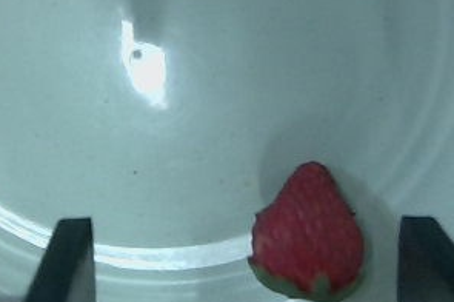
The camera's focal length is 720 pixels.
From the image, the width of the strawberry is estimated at 3 centimetres.
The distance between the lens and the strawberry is 19 centimetres.
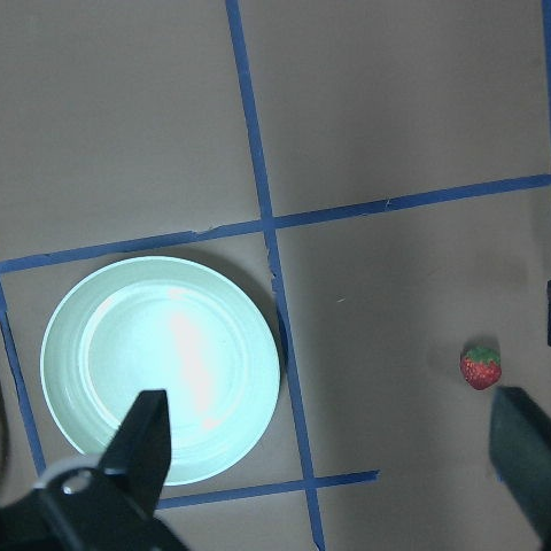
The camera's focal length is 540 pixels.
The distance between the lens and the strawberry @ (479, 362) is 44 centimetres.
